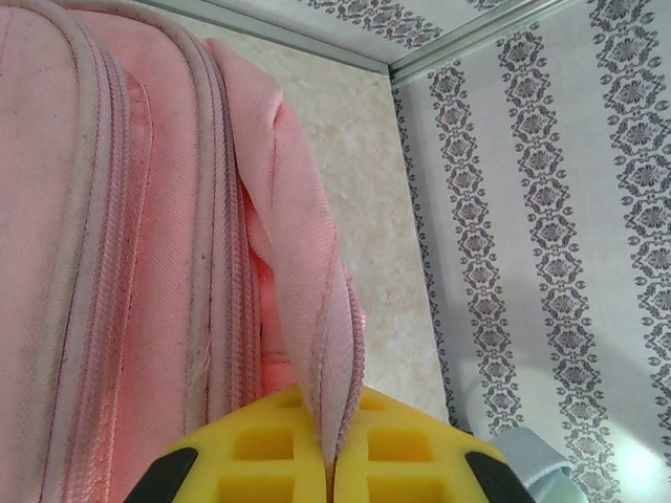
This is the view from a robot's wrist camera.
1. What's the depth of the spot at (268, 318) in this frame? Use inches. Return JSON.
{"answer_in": 4.4}
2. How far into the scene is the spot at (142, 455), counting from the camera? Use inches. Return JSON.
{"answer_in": 4.0}
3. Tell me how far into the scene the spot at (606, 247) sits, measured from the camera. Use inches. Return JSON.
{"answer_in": 24.3}
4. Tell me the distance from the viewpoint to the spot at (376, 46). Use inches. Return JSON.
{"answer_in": 28.1}
